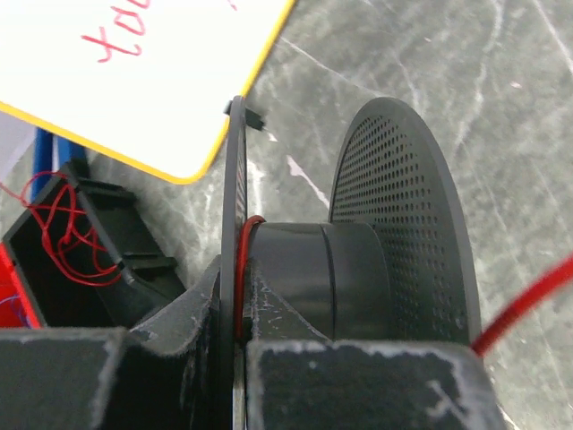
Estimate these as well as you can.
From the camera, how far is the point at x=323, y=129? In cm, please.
Approximately 34.7 cm.
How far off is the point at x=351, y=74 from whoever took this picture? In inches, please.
I'd say 13.5 in.
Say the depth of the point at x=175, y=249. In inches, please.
Somewhere near 15.5 in.
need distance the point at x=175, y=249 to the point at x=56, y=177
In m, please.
That's roughly 0.134 m.
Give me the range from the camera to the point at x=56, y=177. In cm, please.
35.7 cm.
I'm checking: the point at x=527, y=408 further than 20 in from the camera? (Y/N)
N
